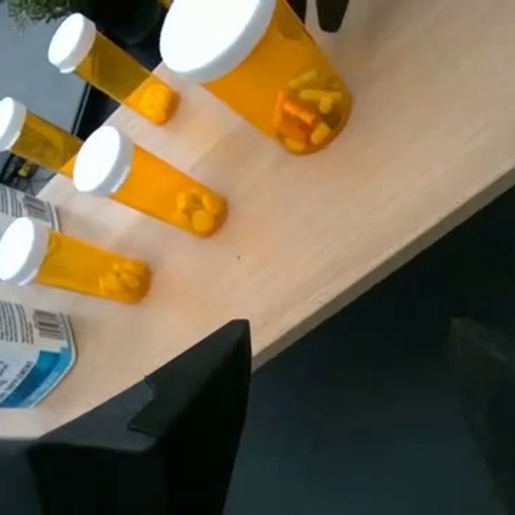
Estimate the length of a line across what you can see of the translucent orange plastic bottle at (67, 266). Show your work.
True span: about 6.5 cm
Edges: (0, 244), (147, 293)
Span in the image = sqrt((147 - 0)^2 + (293 - 244)^2) = 155 px
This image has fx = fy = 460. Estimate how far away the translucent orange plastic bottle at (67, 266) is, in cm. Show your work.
Depth = focal length * true span / span in the image = 460 * 6.5 / 155 = 19.3 cm
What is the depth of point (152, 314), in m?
0.223
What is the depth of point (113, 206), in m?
0.265
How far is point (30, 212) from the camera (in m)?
0.274
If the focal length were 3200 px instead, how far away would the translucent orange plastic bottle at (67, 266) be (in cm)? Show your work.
Depth = focal length * true span / span in the image = 3200 * 6.5 / 155 = 134.2 cm
